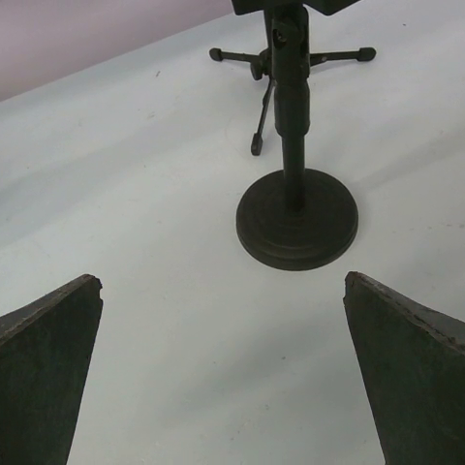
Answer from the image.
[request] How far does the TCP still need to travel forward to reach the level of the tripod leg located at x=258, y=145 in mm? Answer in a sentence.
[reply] Looking down the gripper's axis, the fingertips are behind the tripod leg located at x=258, y=145 by 274mm.
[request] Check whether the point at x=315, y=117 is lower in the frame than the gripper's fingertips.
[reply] No.
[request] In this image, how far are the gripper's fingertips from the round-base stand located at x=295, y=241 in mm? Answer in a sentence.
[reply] From the fingertips, the distance to the round-base stand comes to 218mm.
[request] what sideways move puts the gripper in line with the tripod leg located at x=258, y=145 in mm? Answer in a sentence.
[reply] The arm's lateral step to align the jaws with the tripod leg located at x=258, y=145 is 37mm right.
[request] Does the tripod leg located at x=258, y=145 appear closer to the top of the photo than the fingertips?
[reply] Yes.
